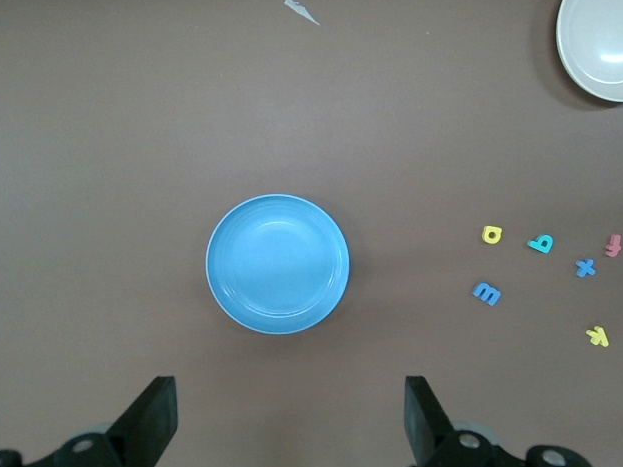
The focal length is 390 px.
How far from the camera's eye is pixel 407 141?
0.542 meters

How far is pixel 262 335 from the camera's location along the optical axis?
572 millimetres

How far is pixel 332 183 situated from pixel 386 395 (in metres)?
0.332

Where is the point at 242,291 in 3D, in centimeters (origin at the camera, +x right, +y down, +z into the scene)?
(-9.9, 8.3, 55.5)

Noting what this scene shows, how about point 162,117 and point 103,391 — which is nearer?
point 162,117

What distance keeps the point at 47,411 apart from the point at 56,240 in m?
0.263

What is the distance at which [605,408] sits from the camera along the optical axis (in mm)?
595

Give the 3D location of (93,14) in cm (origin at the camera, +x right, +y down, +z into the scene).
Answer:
(-28.9, -29.0, 51.6)

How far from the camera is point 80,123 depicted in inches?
20.96

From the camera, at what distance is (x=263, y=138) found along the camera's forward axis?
53.8cm

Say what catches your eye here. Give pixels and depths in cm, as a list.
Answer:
- blue plate (279, 264): 55.4 cm

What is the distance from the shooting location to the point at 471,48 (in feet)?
1.731

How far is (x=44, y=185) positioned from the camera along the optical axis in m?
0.542

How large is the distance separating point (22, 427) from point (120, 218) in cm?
35.8

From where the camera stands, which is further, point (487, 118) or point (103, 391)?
point (103, 391)

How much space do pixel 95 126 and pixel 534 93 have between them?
610mm

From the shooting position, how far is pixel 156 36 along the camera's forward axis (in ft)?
1.706
